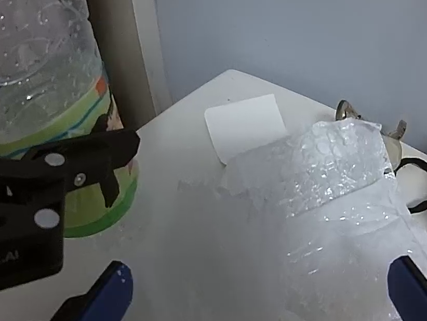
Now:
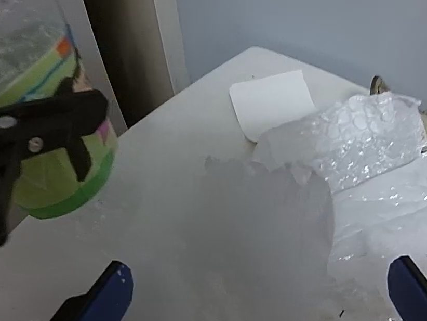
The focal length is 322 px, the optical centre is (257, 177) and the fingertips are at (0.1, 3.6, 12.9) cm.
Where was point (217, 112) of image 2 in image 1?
[194, 134]
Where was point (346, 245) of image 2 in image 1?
[309, 262]
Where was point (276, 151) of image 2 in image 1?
[244, 174]
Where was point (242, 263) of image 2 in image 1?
[214, 278]
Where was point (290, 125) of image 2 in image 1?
[257, 150]
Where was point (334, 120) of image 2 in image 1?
[298, 145]
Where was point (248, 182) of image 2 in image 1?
[218, 203]
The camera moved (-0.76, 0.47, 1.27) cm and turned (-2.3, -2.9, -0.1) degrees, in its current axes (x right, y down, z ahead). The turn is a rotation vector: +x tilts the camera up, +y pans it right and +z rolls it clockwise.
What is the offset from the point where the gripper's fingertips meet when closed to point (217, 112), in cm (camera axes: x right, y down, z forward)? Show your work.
Same point in image 1: (194, 134)
Lens distortion: small
Without the rotation = (194, 134) rotated by (2.3, 2.9, 0.1) degrees = (211, 121)
Disparity in y = 121 - 112 = 9 px, too small to triangulate
Estimated depth ≈ 23.0 cm
Right of the camera ≈ -2.9 cm
Down from the camera ≈ -4.8 cm
From the fingertips = (right, down, depth) - fingertips = (-2.9, -4.8, 23.0) - (0.1, 3.6, 12.9) = (-3.0, -8.4, 10.1) cm
Would the fingertips close on that exact spot? no
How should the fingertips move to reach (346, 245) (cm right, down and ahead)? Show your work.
Same point in image 1: (309, 262)
Lens distortion: too large to triangulate
Estimated depth ≈ 14.2 cm
Right of the camera ≈ 4.1 cm
Down from the camera ≈ 3.1 cm
From the fingertips = (right, down, depth) - fingertips = (4.1, 3.1, 14.2) - (0.1, 3.6, 12.9) = (4.0, -0.5, 1.3) cm
Would the fingertips close on that exact spot? maybe
